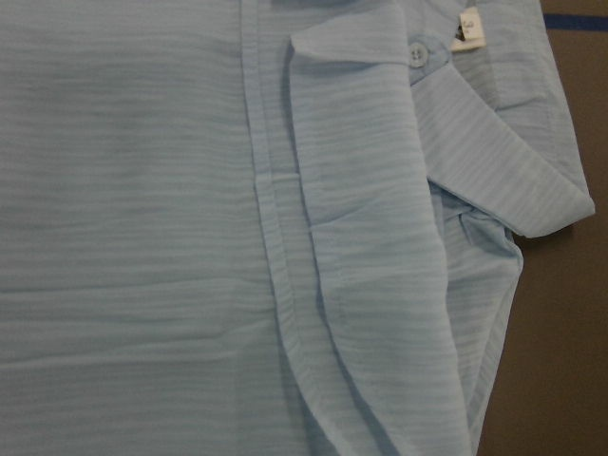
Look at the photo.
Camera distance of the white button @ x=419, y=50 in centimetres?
22.9
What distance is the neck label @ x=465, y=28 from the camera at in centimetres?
23.4
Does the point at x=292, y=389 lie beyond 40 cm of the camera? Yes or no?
no
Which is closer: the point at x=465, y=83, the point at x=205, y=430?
point at x=205, y=430
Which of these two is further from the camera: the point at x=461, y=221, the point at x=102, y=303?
point at x=461, y=221
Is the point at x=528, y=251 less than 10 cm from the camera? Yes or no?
no
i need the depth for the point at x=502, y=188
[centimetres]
22.1
